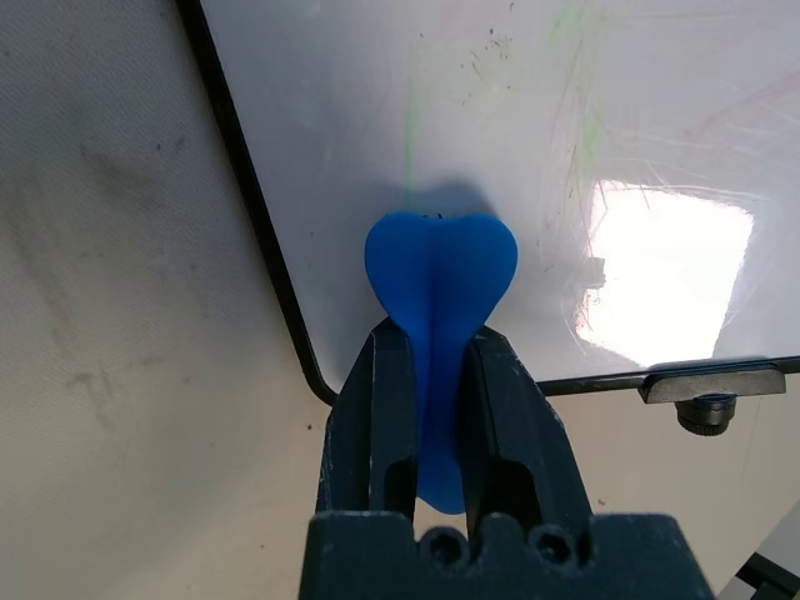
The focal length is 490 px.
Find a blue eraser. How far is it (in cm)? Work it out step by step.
Location: (438, 281)
Edge pixels: (437, 507), (442, 217)
Size in pixels = √((442 − 437)² + (507 − 217)²) = 290 px
Actual size ≈ 6.6 cm
Depth = focal length × actual size / size in pixels = 490 × 6.6 / 290 = 11.2 cm
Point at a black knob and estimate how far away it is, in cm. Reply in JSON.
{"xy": [706, 406], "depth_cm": 12.6}
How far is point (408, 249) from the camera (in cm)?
10.5
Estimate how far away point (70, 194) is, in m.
0.098
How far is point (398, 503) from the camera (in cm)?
7.5
